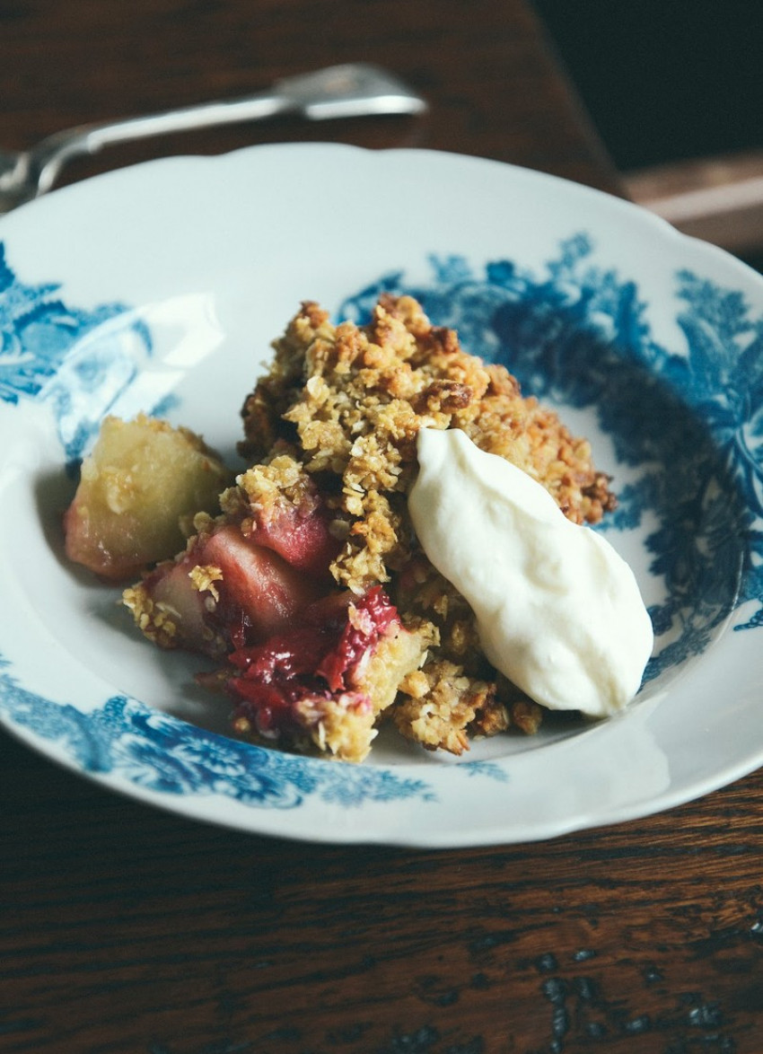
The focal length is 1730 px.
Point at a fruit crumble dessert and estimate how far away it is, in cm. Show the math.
Location: (355, 545)
Edges: (286, 747), (425, 317)
Apparent size = sqrt((425 - 286)^2 + (747 - 317)^2) = 452 px
True size ≈ 10.4 cm
Depth = focal length * true size / apparent size = 1730 * 10.4 / 452 = 39.8 cm
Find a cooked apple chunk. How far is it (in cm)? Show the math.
Location: (139, 495)
Edges: (80, 562), (194, 434)
Apparent size = sqrt((194 - 80)^2 + (562 - 434)^2) = 171 px
True size ≈ 4.2 cm
Depth = focal length * true size / apparent size = 1730 * 4.2 / 171 = 42.5 cm
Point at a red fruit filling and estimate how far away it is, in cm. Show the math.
Location: (310, 660)
Edges: (234, 715), (390, 603)
Apparent size = sqrt((390 - 234)^2 + (715 - 603)^2) = 192 px
True size ≈ 4.2 cm
Depth = focal length * true size / apparent size = 1730 * 4.2 / 192 = 37.8 cm
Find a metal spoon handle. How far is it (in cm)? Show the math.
Location: (252, 108)
Edges: (28, 155), (400, 83)
Apparent size = sqrt((400 - 28)^2 + (155 - 83)^2) = 379 px
True size ≈ 12.6 cm
Depth = focal length * true size / apparent size = 1730 * 12.6 / 379 = 57.5 cm
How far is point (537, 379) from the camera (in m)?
0.493
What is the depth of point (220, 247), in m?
0.489
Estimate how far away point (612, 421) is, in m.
0.480
